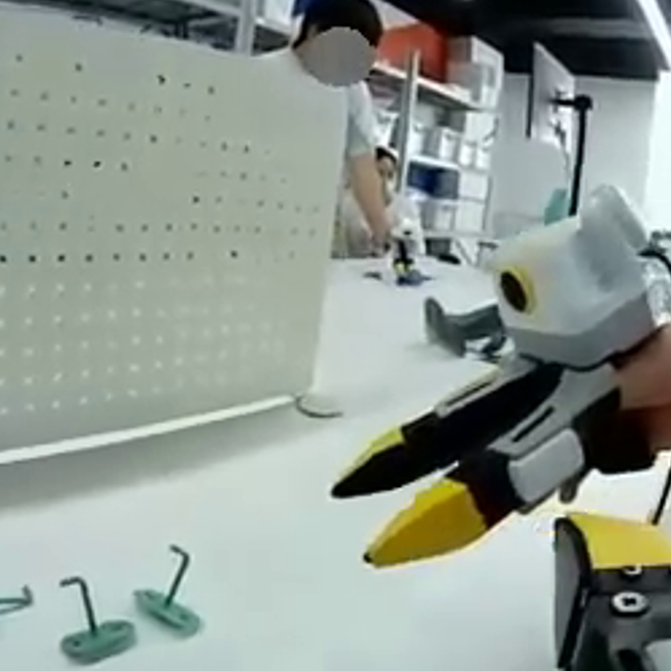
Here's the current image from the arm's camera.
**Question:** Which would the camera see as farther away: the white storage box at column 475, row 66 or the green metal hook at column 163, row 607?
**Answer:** the white storage box

